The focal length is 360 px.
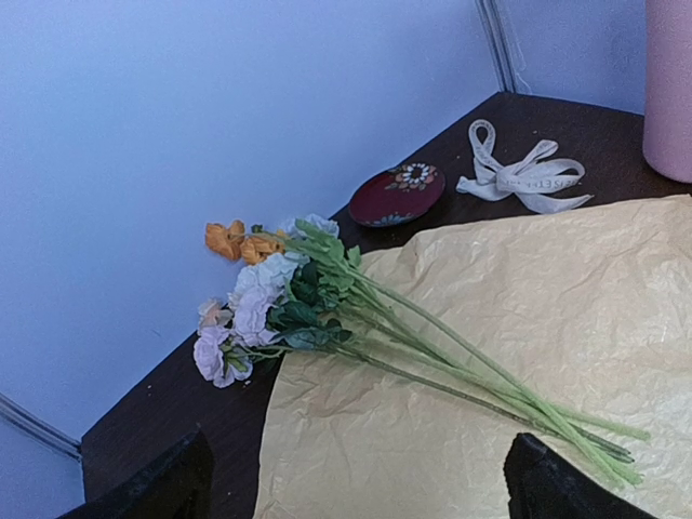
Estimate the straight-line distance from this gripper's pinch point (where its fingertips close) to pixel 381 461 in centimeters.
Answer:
23.1

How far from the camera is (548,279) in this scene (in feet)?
1.127

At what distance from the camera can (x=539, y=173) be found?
442mm

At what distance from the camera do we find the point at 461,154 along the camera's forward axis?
583 millimetres

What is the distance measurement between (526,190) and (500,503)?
0.353 m

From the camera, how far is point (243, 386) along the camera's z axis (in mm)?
424

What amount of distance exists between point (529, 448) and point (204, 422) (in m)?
0.428

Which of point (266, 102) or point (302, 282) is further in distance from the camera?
point (266, 102)

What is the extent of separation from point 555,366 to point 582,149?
364 mm

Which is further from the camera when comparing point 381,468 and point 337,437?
point 337,437

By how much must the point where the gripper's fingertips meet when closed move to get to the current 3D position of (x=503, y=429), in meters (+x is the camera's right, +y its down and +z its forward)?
(0.122, 0.079, 0.173)

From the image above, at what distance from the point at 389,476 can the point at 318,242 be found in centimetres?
27.0

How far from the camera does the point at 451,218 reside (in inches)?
18.84

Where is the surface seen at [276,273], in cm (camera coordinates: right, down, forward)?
(-10.2, 0.3, 46.1)

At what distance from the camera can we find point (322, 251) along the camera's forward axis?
1.310 feet

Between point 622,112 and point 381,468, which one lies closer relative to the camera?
point 381,468

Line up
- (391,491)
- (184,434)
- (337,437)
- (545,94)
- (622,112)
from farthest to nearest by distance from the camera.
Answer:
(545,94)
(622,112)
(184,434)
(337,437)
(391,491)

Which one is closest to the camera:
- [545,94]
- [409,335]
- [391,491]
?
[391,491]

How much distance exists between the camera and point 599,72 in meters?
0.525

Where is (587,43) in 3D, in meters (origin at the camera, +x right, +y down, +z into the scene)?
(0.440, -0.430, 0.501)

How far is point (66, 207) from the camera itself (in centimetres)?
38.7

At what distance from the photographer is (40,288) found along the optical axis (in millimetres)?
398

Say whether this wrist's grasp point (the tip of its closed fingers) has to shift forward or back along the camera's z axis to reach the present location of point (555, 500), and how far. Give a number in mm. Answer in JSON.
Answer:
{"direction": "back", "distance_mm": 30}

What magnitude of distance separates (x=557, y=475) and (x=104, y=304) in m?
0.587

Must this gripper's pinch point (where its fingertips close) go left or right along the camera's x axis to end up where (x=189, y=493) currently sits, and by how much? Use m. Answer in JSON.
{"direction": "left", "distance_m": 0.046}

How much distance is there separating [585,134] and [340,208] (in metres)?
0.439

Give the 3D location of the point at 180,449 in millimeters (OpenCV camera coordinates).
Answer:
(-45, 46, 79)
